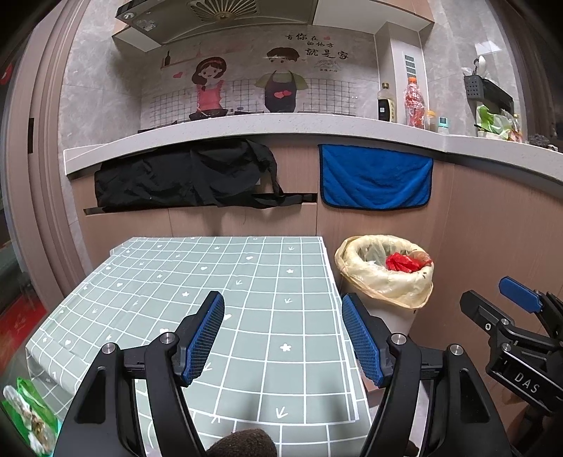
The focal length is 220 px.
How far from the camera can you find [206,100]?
939 millimetres

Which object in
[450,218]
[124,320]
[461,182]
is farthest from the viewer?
[450,218]

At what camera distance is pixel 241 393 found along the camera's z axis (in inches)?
7.85

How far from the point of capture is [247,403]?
18.7 centimetres

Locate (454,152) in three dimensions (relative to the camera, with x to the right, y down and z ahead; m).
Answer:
(0.494, -0.244, 0.436)

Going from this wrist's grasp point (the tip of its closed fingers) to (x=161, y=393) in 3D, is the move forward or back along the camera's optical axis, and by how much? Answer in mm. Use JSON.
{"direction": "back", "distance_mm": 85}

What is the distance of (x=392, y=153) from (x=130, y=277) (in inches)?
29.17

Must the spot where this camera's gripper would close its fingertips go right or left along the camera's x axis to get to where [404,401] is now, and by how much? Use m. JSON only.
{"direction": "right", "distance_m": 0.037}

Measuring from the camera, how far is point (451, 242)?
0.51 metres

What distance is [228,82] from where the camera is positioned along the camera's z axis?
35.53 inches

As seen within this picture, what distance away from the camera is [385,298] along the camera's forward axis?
0.41 meters

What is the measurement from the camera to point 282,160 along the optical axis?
0.54 metres

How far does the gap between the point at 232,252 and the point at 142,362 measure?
1.557 feet

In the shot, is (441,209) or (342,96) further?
(342,96)

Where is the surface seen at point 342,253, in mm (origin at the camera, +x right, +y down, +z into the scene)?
(151, 41, 520)

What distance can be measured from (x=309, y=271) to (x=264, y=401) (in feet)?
0.95

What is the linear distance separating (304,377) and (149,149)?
2.141 ft

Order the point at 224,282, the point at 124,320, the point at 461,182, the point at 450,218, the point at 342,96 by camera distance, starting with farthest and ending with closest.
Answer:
the point at 342,96
the point at 450,218
the point at 461,182
the point at 224,282
the point at 124,320

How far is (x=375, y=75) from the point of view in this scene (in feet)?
2.82

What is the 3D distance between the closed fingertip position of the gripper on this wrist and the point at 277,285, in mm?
277

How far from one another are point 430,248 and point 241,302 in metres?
0.64

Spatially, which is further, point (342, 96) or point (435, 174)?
point (342, 96)

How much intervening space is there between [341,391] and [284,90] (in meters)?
1.19

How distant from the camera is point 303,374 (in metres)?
0.23

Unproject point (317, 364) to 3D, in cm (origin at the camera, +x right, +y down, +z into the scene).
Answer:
(4.5, 16.3, 24.0)

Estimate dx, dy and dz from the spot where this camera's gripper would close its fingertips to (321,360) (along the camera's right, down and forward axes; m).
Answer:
(0.052, 0.126, 0.115)
